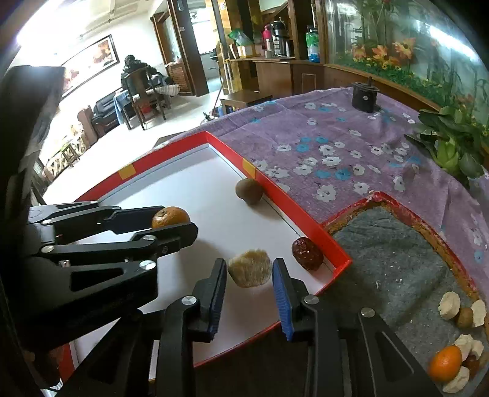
Prompt: Looking through the camera, which side of the wrinkled dark red date does the round brown fruit at (170, 215) not sit on, right or left?
Response: Right.

Prompt: Project the centers of the round brown fruit at (170, 215) and the wrinkled dark red date onto the image's horizontal axis. Which end of the resulting interval, left or right, comes from the round brown fruit at (170, 215)?
Response: Left.

